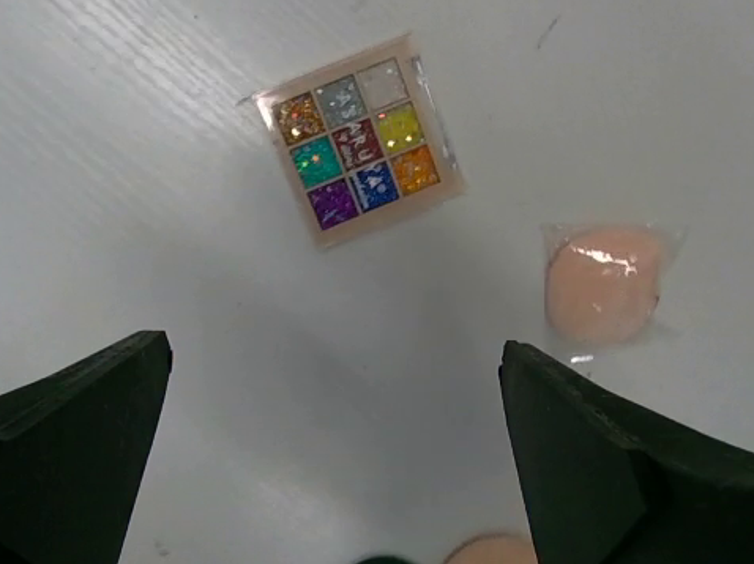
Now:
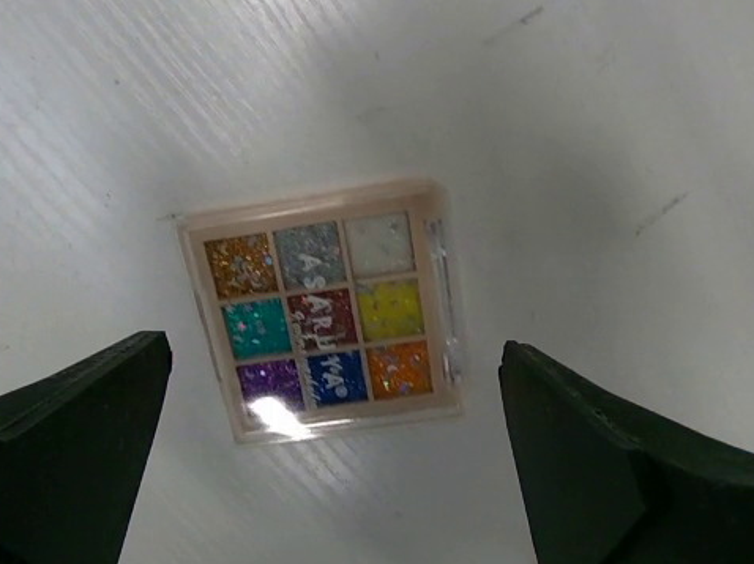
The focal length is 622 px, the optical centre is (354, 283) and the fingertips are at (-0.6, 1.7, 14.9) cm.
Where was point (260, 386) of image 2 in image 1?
[326, 204]
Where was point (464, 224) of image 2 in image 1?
[431, 62]
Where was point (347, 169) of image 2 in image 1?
[352, 38]
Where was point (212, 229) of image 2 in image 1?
[275, 98]
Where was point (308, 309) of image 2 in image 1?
[347, 139]
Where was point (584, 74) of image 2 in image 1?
out of view
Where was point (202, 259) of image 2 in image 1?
[273, 118]
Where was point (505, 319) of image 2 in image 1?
[473, 117]
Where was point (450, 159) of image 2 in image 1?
[414, 18]
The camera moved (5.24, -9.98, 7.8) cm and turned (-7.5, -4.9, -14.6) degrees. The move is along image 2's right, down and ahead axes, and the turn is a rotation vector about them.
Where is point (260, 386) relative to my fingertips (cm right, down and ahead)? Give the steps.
In image 1: (326, 204)
Lens distortion: small
Corrected for the turn = (326, 204) rotated by (7.5, 4.9, 14.6) degrees = (411, 122)
Disparity in y = 122 − 386 = -264 px
Pixels from centre = 122 − 283 = -161 px
Depth = (focal length × move down − pixels from centre × move ahead) / disparity = (622 × (-9.98) − (-161) × 7.8) / (-264) = (-6207.56 − (-1255.8)) / (-264) = -4951.76 / (-264) = 18.8 cm
Right of the camera = (x − centre x) × depth / focal length = (260 − 354) × 18.8 / 622 = -2.8 cm
Down from the camera = (y − centre y) × depth / focal length = (386 − 283) × 18.8 / 622 = 3.1 cm
Offset = (right, down, depth) − fingertips = (-2.8, 3.1, 18.8) − (-0.6, 1.7, 14.9) = (-2.2, 1.4, 3.9) cm
Is that point where the fingertips would close? no
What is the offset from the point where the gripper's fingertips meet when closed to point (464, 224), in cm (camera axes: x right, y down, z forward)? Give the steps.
In image 1: (431, 62)
Lens distortion: small
Corrected for the turn = (431, 62) rotated by (7.5, 4.9, 14.6) degrees = (560, -3)
Disparity in y = -3 − 224 = -227 px
Pixels from centre = -3 − 283 = -286 px
Depth = (focal length × move down − pixels from centre × move ahead) / disparity = (622 × (-9.98) − (-286) × 7.8) / (-227) = (-6207.56 − (-2230.8)) / (-227) = -3976.76 / (-227) = 17.5 cm
Right of the camera = (x − centre x) × depth / focal length = (464 − 354) × 17.5 / 622 = 3.1 cm
Down from the camera = (y − centre y) × depth / focal length = (224 − 283) × 17.5 / 622 = -1.7 cm
Offset = (right, down, depth) − fingertips = (3.1, -1.7, 17.5) − (-0.6, 1.7, 14.9) = (3.7, -3.4, 2.6) cm
Is that point where the fingertips would close? no
